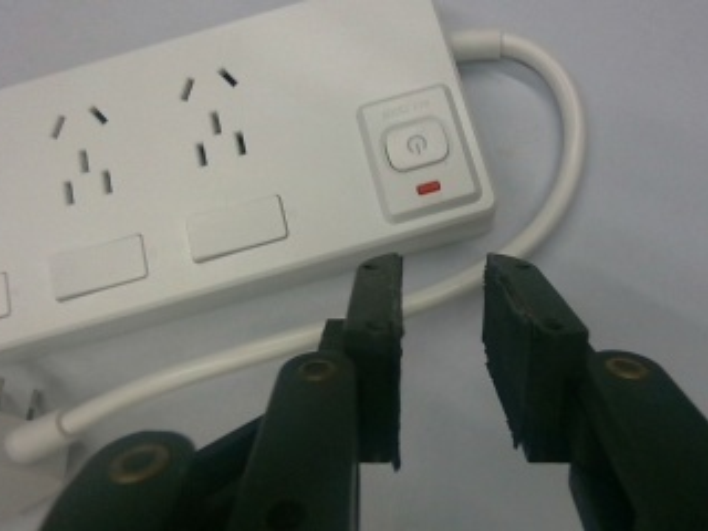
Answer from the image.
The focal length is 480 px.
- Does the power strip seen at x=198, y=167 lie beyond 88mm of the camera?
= Yes.
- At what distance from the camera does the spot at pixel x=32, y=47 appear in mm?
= 206
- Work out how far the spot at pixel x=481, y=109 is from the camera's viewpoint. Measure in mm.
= 168
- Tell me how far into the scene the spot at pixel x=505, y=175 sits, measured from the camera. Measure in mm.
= 162
